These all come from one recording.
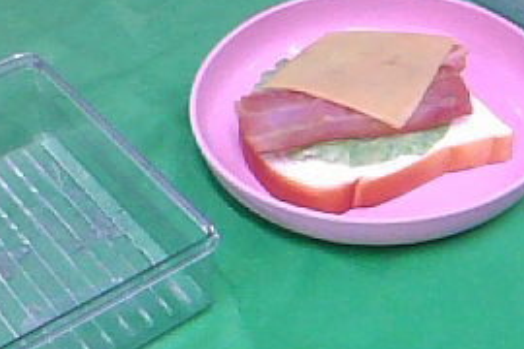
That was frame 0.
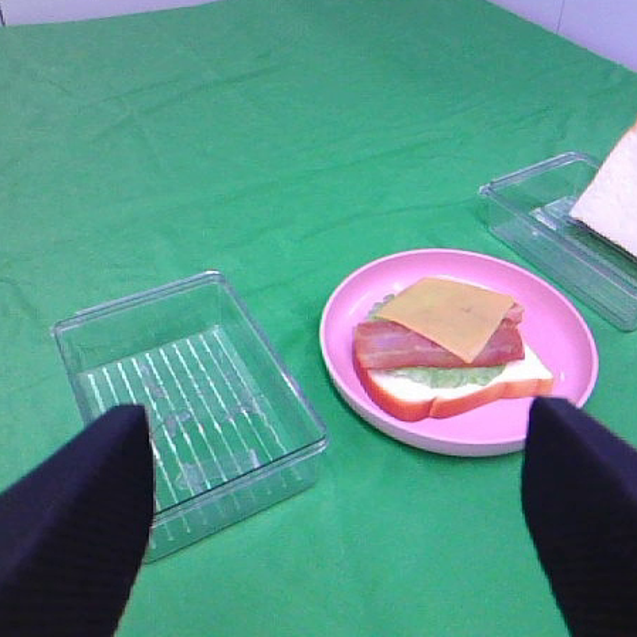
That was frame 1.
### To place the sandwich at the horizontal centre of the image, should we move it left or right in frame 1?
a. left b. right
a

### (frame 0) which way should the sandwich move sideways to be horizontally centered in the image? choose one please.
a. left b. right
a

